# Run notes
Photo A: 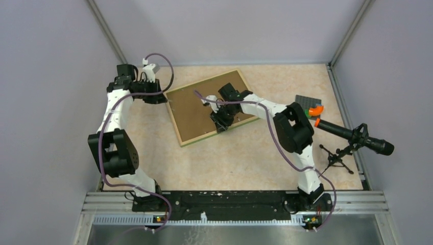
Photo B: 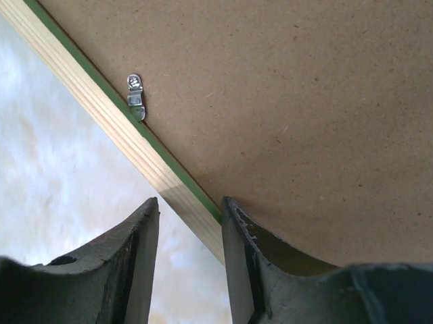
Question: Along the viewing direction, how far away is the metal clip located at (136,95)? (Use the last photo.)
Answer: The metal clip located at (136,95) sits about 14.7 centimeters away.

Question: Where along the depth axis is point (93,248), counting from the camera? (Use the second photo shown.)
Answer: 8.2 centimeters, roughly.

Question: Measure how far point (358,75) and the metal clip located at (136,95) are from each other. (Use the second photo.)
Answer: It's about 10.2 centimeters.

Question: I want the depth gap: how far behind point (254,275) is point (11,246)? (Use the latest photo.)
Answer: 14.1 centimeters farther.

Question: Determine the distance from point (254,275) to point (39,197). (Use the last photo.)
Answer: That's roughly 17.8 centimeters.

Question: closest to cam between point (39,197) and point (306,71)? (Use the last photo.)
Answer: Closer: point (306,71)

